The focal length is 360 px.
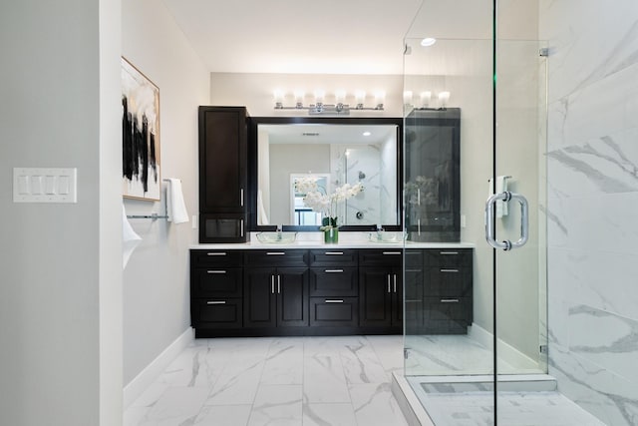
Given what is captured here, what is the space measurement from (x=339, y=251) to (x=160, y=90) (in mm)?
2008

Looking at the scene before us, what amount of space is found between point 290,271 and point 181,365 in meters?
1.18

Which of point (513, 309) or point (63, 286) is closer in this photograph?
point (63, 286)

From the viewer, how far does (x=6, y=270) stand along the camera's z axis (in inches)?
48.2

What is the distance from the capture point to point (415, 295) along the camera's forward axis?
89.4 inches

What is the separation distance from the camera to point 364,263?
339 centimetres

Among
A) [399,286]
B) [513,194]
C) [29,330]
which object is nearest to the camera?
[29,330]

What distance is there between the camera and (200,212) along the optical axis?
11.8ft

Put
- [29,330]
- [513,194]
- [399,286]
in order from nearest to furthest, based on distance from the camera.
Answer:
[29,330] < [513,194] < [399,286]

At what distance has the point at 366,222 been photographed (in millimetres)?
3920

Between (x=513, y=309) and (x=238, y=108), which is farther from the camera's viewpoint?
(x=238, y=108)

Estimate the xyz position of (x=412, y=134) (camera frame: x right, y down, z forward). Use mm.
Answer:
(620, -524, 2375)

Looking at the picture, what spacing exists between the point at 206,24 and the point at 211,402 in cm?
284

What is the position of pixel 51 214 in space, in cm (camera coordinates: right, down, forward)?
(-93, 1, 124)

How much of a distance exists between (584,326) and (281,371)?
6.25 feet

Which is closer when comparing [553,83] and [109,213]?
[109,213]

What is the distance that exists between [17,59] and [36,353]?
1.01 metres

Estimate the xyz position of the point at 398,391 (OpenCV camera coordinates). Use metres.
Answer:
(0.48, 1.07, 2.15)

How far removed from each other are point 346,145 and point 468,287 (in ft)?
7.78

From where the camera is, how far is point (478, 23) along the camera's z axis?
5.82 feet

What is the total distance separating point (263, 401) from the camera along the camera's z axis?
2.17 metres

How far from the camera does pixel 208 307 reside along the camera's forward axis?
3312 millimetres

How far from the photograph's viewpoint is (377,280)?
11.1ft
